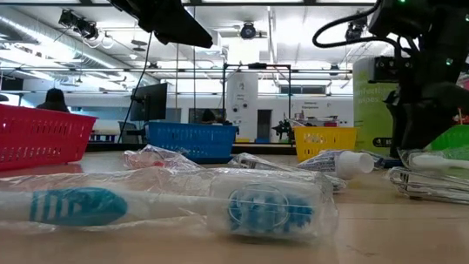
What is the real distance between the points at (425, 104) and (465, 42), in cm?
9.7
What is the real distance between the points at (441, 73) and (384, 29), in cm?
9.2
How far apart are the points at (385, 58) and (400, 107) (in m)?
0.092
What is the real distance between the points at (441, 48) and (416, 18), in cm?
4.9
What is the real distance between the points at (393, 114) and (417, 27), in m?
0.123
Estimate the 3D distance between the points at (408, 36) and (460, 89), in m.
0.116
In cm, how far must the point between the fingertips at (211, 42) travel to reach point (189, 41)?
3.5
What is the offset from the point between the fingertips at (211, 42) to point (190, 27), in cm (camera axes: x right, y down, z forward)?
-2.3, -1.4, -2.8
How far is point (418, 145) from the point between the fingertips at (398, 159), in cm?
3.8
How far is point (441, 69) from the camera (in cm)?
35.3
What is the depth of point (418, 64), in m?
0.359
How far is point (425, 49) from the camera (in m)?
0.365
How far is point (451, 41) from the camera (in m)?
0.352
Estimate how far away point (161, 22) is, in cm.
36.9
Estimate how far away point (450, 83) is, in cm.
29.0
